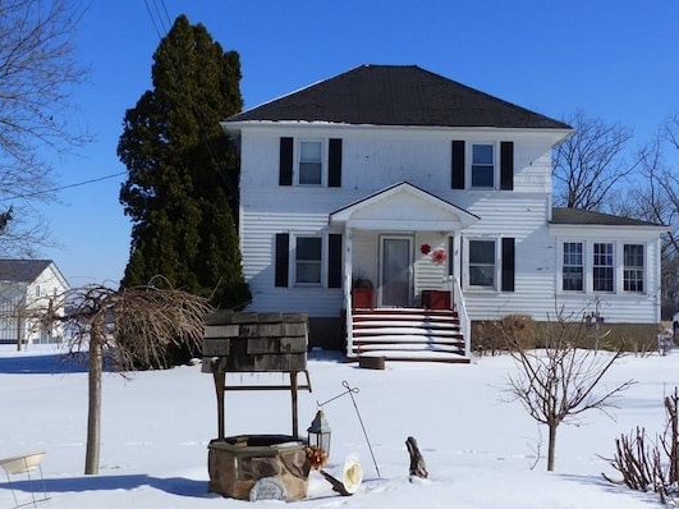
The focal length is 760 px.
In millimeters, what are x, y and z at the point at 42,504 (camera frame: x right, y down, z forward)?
(-2584, 2176, 6646)

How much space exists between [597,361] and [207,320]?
1375 cm

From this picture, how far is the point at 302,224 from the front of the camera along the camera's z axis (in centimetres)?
2270

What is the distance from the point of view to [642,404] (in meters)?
13.2

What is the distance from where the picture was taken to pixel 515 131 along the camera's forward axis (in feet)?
74.5

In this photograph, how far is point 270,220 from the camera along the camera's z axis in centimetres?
2264

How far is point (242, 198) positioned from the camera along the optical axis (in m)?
22.7

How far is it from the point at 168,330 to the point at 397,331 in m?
13.0

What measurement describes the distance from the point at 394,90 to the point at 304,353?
19187mm

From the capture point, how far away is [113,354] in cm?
830

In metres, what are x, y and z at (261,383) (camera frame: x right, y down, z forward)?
(-1.58, 2.60, 15.51)

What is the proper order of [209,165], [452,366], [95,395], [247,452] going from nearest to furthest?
[247,452] < [95,395] < [452,366] < [209,165]

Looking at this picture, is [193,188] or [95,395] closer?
[95,395]

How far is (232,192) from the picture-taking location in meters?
23.8

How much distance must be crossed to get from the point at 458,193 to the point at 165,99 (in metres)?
9.08

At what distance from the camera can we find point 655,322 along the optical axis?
23305 mm

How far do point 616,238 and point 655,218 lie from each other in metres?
31.3

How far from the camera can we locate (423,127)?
2260cm

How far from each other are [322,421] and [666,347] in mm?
17432

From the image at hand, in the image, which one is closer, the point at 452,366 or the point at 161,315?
the point at 161,315

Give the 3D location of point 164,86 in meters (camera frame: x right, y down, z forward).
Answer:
(-5.09, -4.89, 22.07)

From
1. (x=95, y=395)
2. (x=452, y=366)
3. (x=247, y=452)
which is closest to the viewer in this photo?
(x=247, y=452)

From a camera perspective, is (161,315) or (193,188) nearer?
(161,315)
